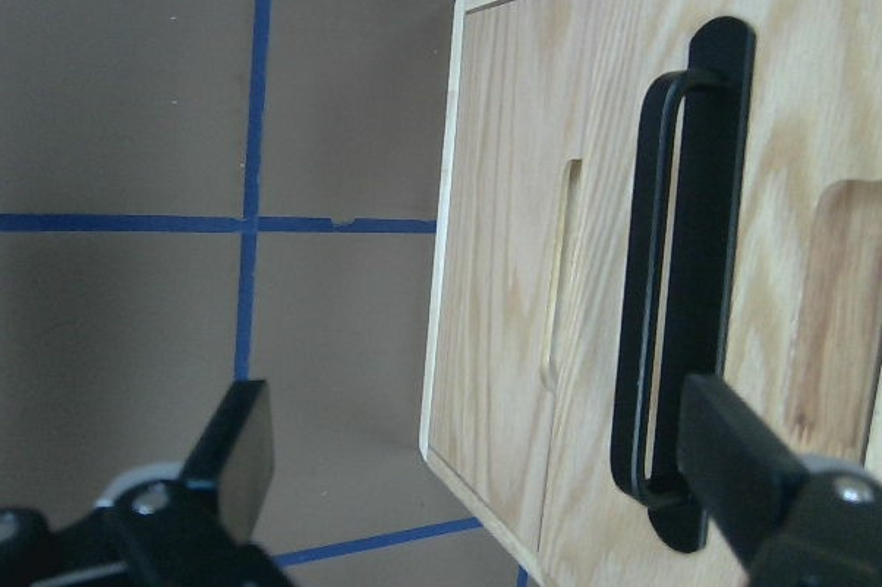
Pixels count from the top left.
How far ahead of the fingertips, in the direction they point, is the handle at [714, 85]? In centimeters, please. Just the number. 11.8
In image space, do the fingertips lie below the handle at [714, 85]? yes
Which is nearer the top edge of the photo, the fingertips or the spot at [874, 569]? the fingertips
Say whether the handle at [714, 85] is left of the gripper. no
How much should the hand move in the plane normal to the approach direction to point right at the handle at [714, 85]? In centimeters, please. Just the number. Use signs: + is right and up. [9.5, 7.2]
